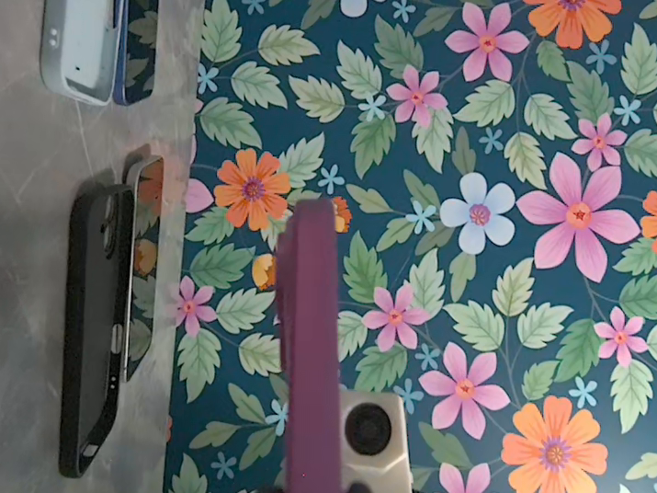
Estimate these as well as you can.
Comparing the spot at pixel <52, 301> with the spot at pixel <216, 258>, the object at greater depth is the spot at pixel <216, 258>.
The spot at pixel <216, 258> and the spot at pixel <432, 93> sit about thirty-one centimetres from each other.
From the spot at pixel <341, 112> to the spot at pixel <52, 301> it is forty-six centimetres.
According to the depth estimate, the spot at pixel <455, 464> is seventy-four centimetres from the camera.
